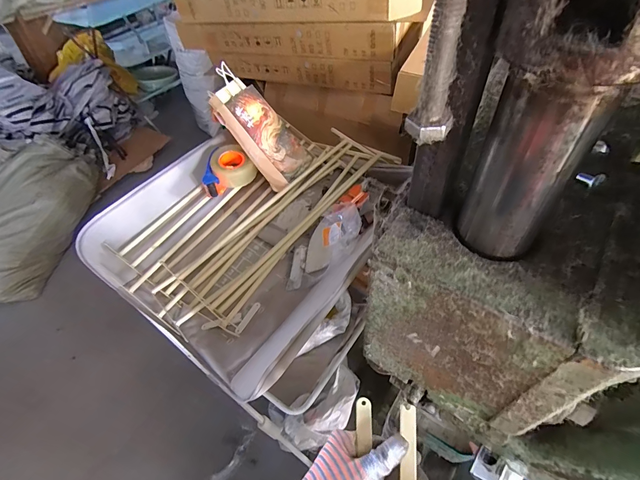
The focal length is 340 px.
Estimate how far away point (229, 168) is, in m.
0.967
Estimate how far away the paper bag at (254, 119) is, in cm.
95.8
